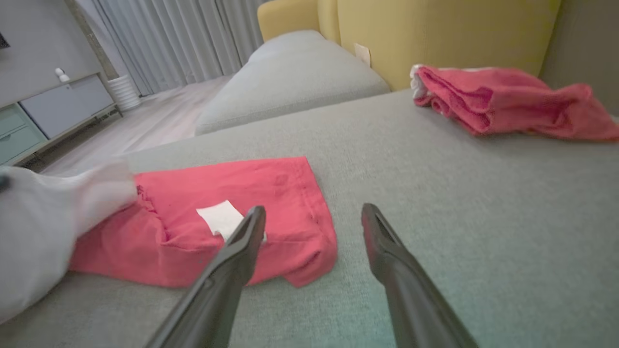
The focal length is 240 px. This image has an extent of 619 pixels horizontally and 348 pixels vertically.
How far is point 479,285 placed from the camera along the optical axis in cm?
13.7

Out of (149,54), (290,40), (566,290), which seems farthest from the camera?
(149,54)

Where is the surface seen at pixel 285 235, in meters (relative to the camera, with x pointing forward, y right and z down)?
(0.159, -0.016, 0.029)

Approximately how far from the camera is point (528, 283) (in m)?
0.132

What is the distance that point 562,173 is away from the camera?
0.185 meters

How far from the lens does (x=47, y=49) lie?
7.328 feet

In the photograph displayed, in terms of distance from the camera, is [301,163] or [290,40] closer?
[301,163]

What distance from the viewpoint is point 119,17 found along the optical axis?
2999 mm

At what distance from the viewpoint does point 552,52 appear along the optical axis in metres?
0.486

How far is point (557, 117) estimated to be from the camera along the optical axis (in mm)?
213

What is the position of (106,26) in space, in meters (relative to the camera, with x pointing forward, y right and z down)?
(3.044, -2.727, -2.240)

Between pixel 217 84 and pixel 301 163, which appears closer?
pixel 301 163

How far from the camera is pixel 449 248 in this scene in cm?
15.6

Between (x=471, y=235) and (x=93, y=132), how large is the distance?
3.300m

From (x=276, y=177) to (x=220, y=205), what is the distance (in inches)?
2.39

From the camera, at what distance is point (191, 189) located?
0.720ft

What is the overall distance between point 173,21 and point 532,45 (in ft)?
13.053

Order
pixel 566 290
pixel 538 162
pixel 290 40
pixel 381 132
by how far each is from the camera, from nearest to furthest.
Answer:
pixel 566 290 → pixel 538 162 → pixel 381 132 → pixel 290 40

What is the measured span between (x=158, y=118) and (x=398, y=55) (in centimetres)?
237.1

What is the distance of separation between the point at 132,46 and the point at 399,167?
4422 mm

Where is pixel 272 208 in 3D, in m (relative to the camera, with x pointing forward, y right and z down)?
(0.198, -0.031, 0.013)

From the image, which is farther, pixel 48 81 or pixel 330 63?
pixel 48 81

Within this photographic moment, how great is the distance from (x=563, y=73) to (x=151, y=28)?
4236 millimetres
